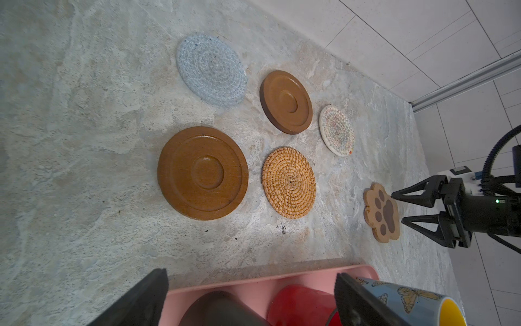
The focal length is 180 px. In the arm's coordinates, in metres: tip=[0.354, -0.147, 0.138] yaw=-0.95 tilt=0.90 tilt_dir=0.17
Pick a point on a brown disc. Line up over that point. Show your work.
Brown disc: at (202, 172)
Spot straight below the gripper: (192, 256)
Error right in the picture ≈ 0.001 m
Error up in the picture ≈ 0.089 m
Picture right, in the arm's axes = (cos(yaw), sin(yaw)) = (cos(-0.95), sin(-0.95)) = (0.582, -0.813)
Picture up, in the arm's axes = (-sin(yaw), cos(yaw)) = (0.813, 0.582)
Move = error right × picture right + error up × picture up = 0.001 × (0.582, -0.813) + 0.089 × (0.813, 0.582) = (0.073, 0.051) m
New position = tip + move = (0.354, -0.147) + (0.073, 0.051) = (0.427, -0.096) m
Distance to move = √(0.073² + 0.051²) = 0.089 m
Lined up before moving (within 0.02 m)? 0.089 ≥ 0.02, so no
